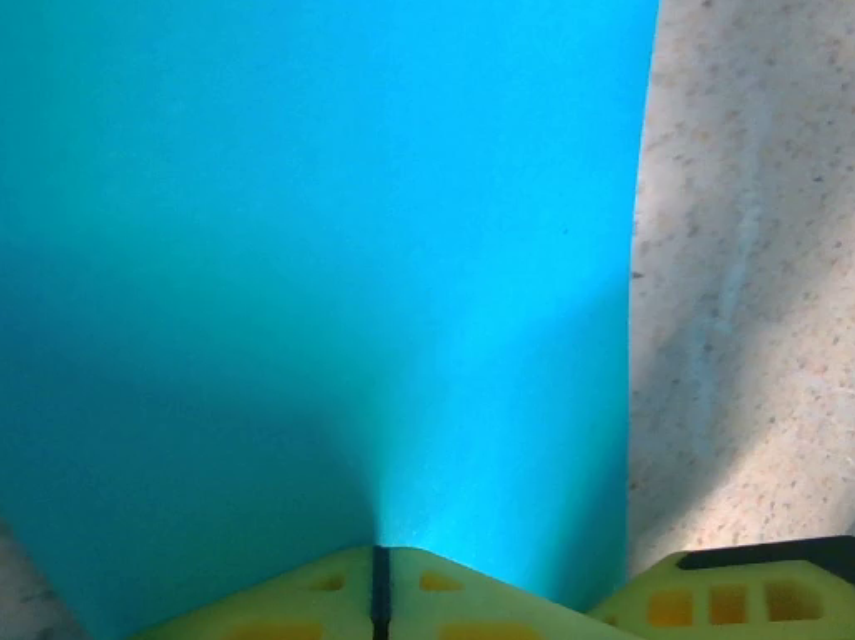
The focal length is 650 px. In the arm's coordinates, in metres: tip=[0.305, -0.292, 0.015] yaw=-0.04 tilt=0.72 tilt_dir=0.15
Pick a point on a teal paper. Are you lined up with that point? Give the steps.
Teal paper: at (233, 243)
Going straight down, the gripper lands at: (364, 567)
Offset right in the image ≈ -0.018 m
Offset up in the image ≈ 0.051 m
Image right, in the arm's axes = (cos(yaw), sin(yaw)) = (cos(-0.04), sin(-0.04)) = (0.999, -0.040)
Image up, in the arm's axes = (-sin(yaw), cos(yaw)) = (0.040, 0.999)
Move = offset right × image right + offset up × image up = -0.018 × (0.999, -0.040) + 0.051 × (0.040, 0.999) = (-0.016, 0.052) m
Goal = tip + move = (0.305, -0.292) + (-0.016, 0.052) = (0.289, -0.240) m
Distance to move = √((-0.016)² + 0.052²) = 0.054 m
Lined up (within 0.02 m)? 0.054 ≥ 0.02, so no
